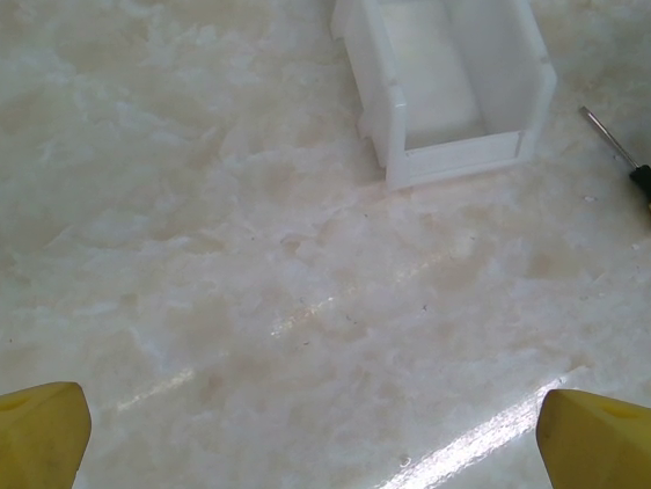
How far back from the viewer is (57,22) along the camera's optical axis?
0.346 metres

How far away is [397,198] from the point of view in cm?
36.4

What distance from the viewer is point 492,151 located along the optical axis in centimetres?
34.2

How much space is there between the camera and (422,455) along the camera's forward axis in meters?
0.327

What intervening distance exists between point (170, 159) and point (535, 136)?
0.897 feet

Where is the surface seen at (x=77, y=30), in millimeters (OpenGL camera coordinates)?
(-195, 168, -348)

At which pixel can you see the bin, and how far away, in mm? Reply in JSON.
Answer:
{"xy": [445, 67], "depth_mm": 393}

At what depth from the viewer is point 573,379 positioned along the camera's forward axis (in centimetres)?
35.8

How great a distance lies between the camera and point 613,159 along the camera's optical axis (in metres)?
0.404

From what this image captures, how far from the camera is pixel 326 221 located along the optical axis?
13.78 inches

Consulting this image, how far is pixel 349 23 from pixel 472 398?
29.5 centimetres

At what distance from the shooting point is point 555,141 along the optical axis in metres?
0.398

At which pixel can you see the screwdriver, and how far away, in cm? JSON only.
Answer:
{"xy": [630, 160], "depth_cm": 40.5}

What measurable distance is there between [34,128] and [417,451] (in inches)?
14.45

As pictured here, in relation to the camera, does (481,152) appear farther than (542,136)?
No

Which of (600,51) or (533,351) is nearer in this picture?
(533,351)

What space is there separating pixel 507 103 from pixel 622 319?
0.650 ft

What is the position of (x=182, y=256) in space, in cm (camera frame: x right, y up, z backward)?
(-10.4, -0.9, -32.7)

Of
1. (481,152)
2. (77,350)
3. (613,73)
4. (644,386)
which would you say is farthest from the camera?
(613,73)
